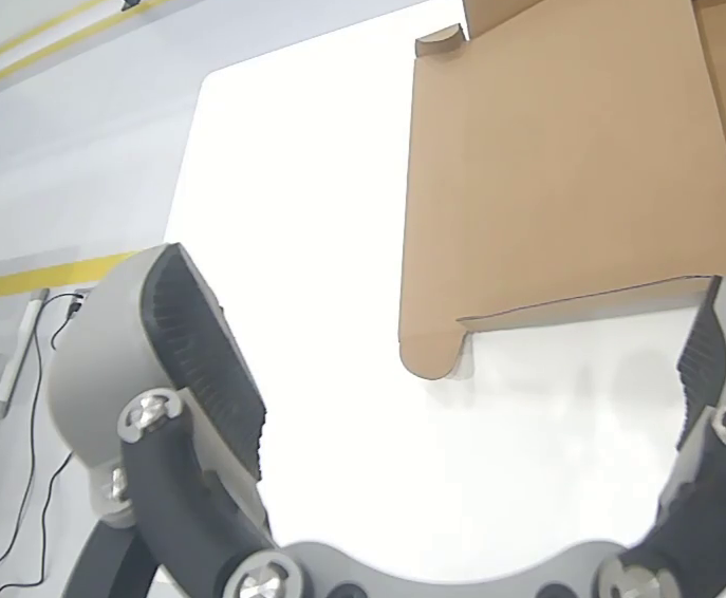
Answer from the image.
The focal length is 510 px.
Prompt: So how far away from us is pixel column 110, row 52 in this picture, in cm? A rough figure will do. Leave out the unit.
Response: 272

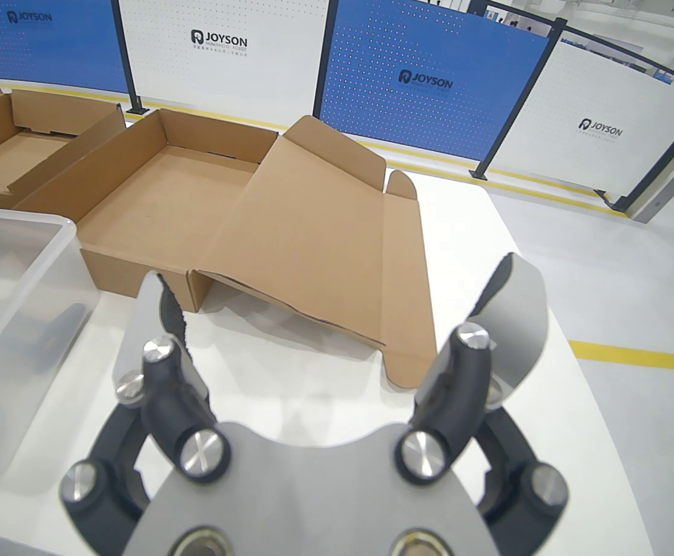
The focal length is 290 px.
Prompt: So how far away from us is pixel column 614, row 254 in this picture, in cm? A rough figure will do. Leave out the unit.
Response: 202

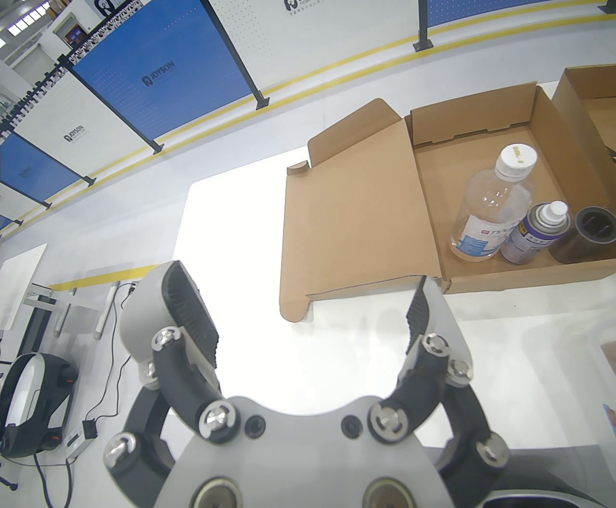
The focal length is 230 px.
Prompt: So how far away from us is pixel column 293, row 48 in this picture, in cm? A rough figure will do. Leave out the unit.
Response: 186

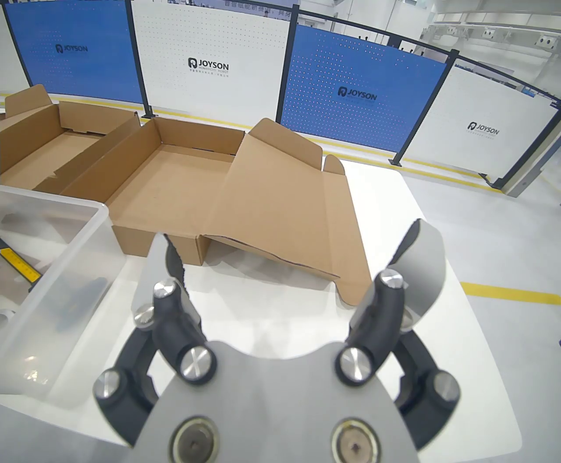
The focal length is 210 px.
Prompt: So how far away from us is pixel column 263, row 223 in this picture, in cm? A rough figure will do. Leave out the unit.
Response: 32

